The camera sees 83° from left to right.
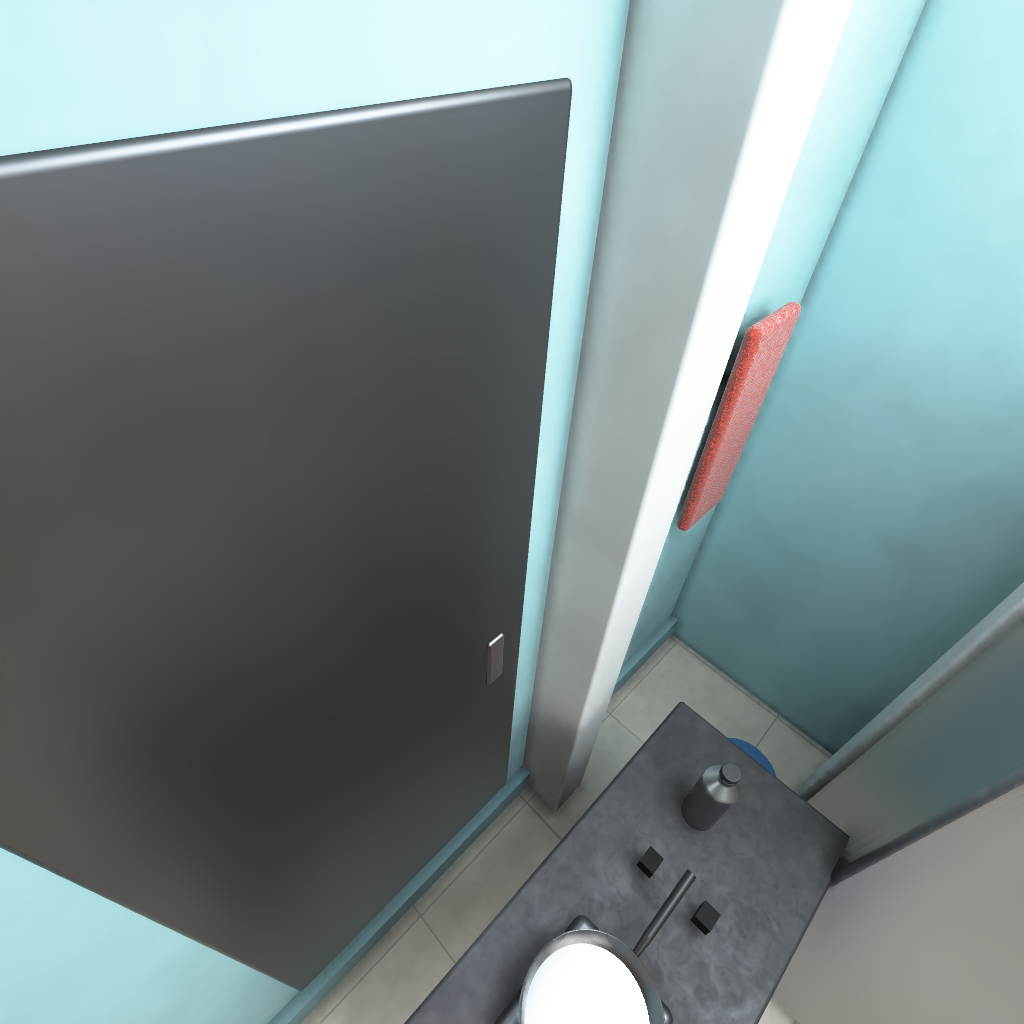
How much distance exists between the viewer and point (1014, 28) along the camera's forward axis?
106.5 cm

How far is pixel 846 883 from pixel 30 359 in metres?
1.62

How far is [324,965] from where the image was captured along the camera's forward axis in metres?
1.67

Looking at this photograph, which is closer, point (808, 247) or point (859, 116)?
point (859, 116)

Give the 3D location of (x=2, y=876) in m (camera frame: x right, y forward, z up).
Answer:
(-0.570, 0.643, -0.408)

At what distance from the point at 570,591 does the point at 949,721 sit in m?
0.87

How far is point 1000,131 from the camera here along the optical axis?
114.2 cm

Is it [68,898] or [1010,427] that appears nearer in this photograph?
[68,898]

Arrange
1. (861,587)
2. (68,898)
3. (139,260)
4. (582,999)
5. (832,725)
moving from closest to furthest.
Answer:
1. (139,260)
2. (68,898)
3. (582,999)
4. (861,587)
5. (832,725)

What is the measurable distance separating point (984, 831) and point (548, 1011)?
817mm

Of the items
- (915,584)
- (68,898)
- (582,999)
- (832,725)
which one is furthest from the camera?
(832,725)

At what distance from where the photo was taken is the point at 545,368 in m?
0.86

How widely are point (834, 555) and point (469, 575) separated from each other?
1.40 metres

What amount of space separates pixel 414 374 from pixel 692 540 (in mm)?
1696

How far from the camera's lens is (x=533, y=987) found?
1.09m

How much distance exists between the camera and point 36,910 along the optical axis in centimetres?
71.0

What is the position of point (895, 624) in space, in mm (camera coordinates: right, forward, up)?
(1226, 1835, -360)

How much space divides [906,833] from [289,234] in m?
1.36

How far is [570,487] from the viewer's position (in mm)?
1104

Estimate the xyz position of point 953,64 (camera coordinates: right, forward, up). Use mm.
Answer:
(879, 1143, 891)

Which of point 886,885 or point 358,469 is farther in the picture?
point 886,885

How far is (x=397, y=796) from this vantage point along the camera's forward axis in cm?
136.7

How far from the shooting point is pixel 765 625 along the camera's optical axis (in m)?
2.24
